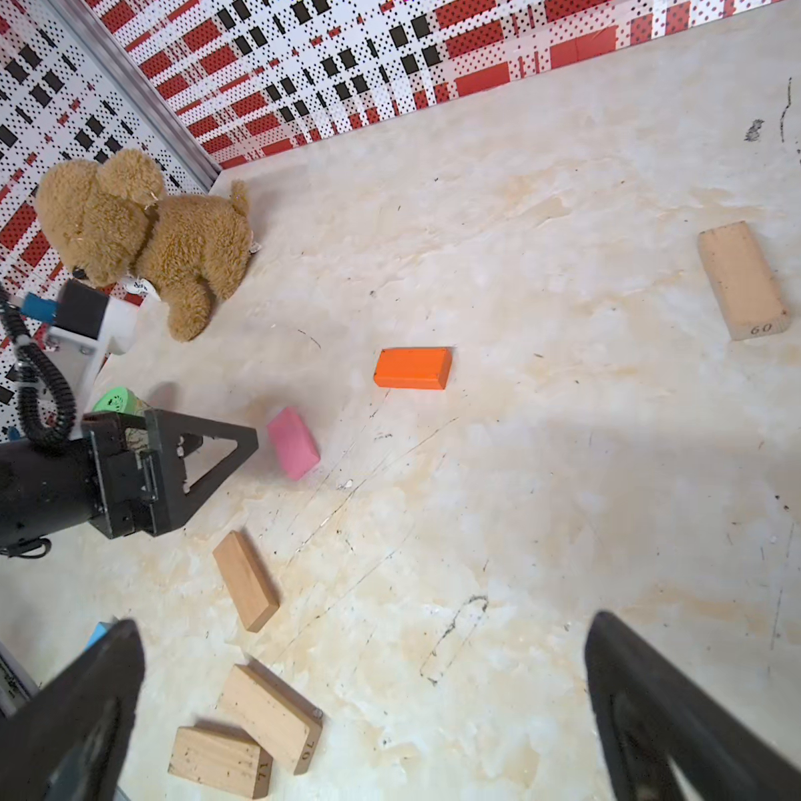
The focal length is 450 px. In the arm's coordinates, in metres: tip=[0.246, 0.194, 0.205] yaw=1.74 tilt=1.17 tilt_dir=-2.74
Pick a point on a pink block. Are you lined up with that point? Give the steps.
Pink block: pixel (290, 435)
Where the gripper would land, going straight down: (531, 715)
Offset right in the image ≈ -0.163 m
Offset up in the image ≈ 0.197 m
Image right, in the arm's axes = (cos(yaw), sin(yaw)) = (cos(1.74), sin(1.74)) = (-0.168, 0.986)
Image up, in the arm's axes = (-sin(yaw), cos(yaw)) = (-0.986, -0.168)
Move = offset right × image right + offset up × image up = -0.163 × (-0.168, 0.986) + 0.197 × (-0.986, -0.168) = (-0.167, -0.194) m
Target = tip + move = (0.246, 0.194) + (-0.167, -0.194) = (0.079, 0.000) m
Distance to move = √((-0.167)² + (-0.194)²) = 0.256 m
Lined up (within 0.02 m)? 0.256 ≥ 0.02, so no
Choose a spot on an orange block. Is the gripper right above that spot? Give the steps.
Orange block: pixel (410, 368)
Where the gripper would land, going straight down: (531, 715)
Offset right in the image ≈ -0.043 m
Offset up in the image ≈ 0.217 m
Image right, in the arm's axes = (cos(yaw), sin(yaw)) = (cos(1.74), sin(1.74)) = (-0.168, 0.986)
Image up, in the arm's axes = (-sin(yaw), cos(yaw)) = (-0.986, -0.168)
Move = offset right × image right + offset up × image up = -0.043 × (-0.168, 0.986) + 0.217 × (-0.986, -0.168) = (-0.207, -0.079) m
Target = tip + move = (0.246, 0.194) + (-0.207, -0.079) = (0.039, 0.115) m
Distance to move = √((-0.207)² + (-0.079)²) = 0.222 m
Lined up (within 0.02 m)? 0.222 ≥ 0.02, so no
